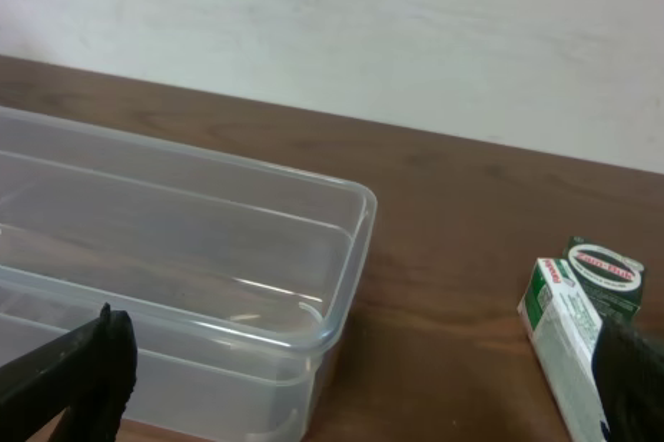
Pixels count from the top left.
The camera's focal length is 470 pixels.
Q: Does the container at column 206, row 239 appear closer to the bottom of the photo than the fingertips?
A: No.
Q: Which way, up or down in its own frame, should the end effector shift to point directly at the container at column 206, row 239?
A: Down.
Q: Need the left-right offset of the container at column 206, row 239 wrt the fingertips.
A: 11 centimetres to the left.
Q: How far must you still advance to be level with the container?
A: Roughly 21 centimetres.
